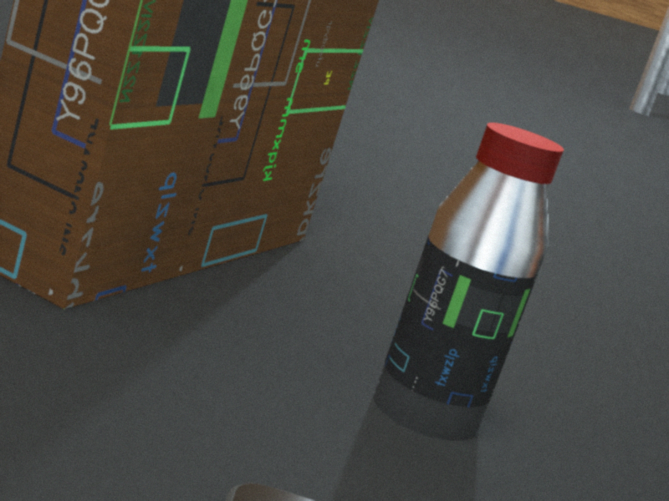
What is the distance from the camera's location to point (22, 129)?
1.531 feet

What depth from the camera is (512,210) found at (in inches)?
17.32

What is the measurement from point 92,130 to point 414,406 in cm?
16.1

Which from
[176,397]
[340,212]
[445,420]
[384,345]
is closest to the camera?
[176,397]

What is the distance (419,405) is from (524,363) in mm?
126

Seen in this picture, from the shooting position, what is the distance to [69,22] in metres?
0.449

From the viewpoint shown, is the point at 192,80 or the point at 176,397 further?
the point at 192,80

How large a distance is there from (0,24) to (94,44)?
1.735 feet

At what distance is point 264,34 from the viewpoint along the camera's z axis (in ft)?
1.710

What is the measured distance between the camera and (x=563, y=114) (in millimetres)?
1411

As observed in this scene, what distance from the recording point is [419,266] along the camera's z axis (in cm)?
46.3

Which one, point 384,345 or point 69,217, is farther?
point 384,345

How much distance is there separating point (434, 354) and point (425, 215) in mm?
332

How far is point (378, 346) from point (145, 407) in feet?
0.486

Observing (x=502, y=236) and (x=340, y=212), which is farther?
(x=340, y=212)

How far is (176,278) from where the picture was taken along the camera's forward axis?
0.540 meters

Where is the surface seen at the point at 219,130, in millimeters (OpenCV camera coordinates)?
(-50, -52, 520)

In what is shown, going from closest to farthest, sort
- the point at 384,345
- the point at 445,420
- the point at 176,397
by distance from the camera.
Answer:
the point at 176,397
the point at 445,420
the point at 384,345

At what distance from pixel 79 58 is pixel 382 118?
617 millimetres

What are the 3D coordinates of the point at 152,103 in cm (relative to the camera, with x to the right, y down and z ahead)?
(-7.0, -5.7, 46.6)

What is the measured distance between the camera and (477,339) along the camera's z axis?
0.451 metres

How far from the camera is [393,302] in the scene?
0.598 metres

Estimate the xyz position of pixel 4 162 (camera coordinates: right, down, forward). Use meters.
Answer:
(-0.130, -0.035, 0.473)
